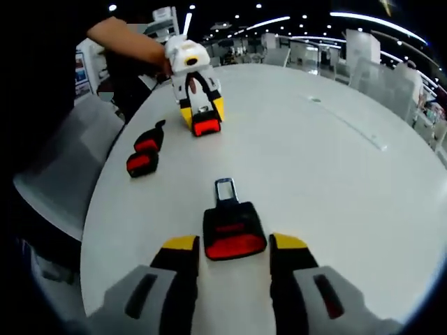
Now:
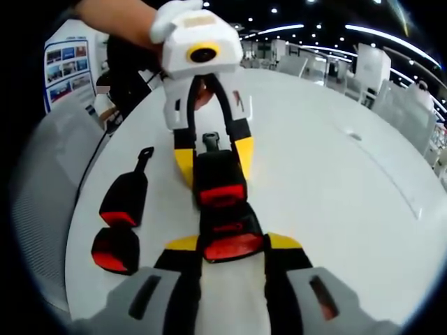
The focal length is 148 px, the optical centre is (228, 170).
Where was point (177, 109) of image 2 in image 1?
[180, 90]
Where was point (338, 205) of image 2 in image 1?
[285, 131]
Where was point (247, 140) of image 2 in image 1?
[220, 99]
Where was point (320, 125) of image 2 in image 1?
[286, 96]
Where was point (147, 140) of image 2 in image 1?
[159, 118]
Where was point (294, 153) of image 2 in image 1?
[257, 111]
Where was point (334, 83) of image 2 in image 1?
[327, 71]
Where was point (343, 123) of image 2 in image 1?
[310, 94]
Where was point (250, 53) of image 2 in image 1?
[241, 49]
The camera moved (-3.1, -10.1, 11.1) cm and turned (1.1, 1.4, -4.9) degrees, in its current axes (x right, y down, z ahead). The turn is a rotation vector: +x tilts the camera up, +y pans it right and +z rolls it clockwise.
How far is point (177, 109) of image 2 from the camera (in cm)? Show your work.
In image 1: (180, 90)
Lens distortion: too large to triangulate
Depth ≈ 13.9 cm
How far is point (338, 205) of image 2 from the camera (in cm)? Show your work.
In image 1: (285, 131)
Lens distortion: too large to triangulate
Depth ≈ 14.0 cm
